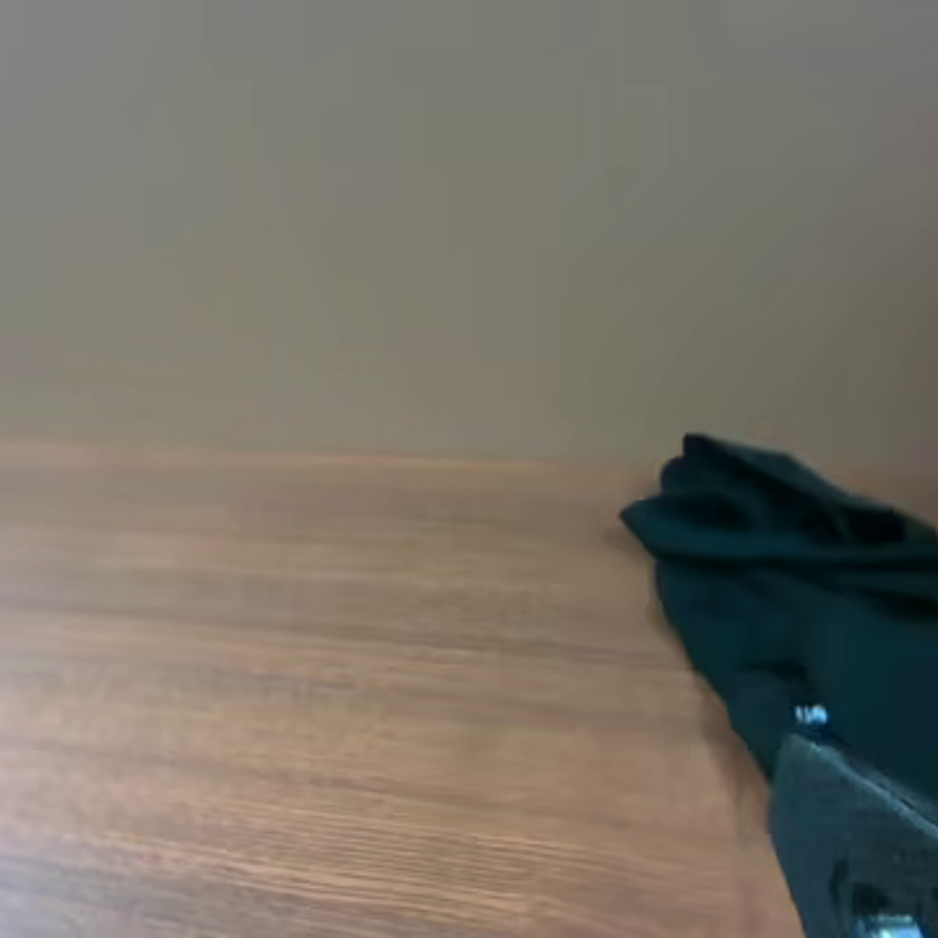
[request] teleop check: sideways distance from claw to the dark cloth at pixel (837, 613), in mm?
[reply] Best guess: 204 mm to the right.
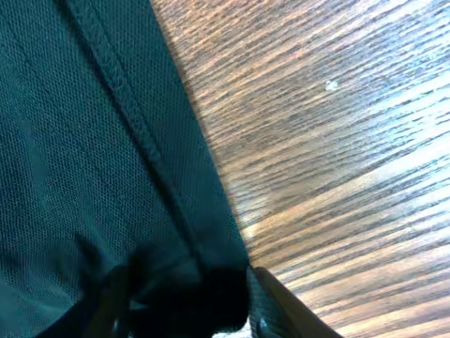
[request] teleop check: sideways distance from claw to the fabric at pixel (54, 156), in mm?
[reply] Best guess: 41 mm to the left.
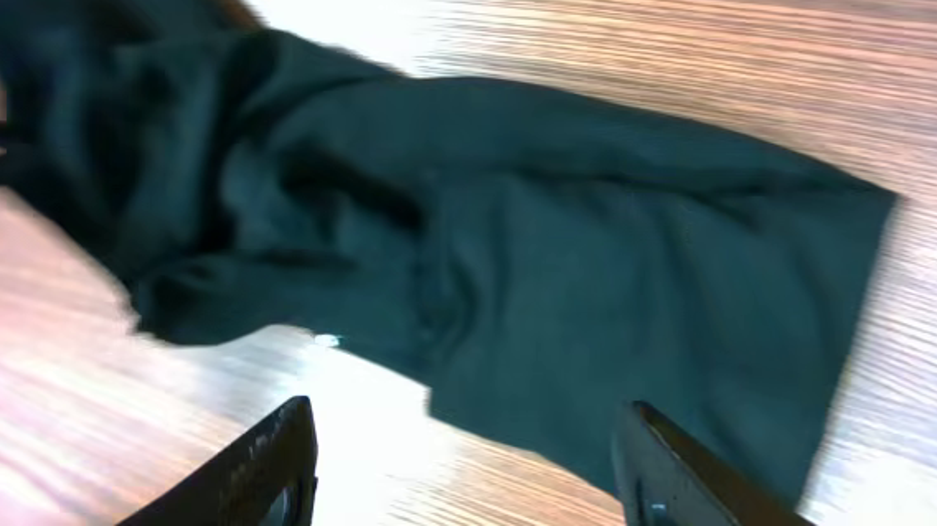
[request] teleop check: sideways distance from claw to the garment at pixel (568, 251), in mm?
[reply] Best guess: 40 mm to the right.
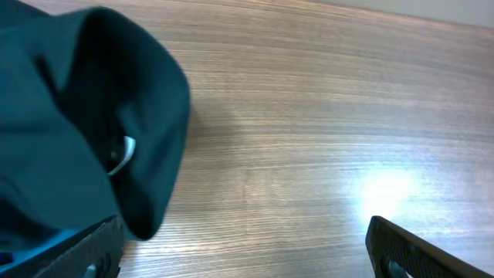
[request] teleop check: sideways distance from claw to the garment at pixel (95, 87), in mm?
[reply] Best guess: 105 mm to the left.
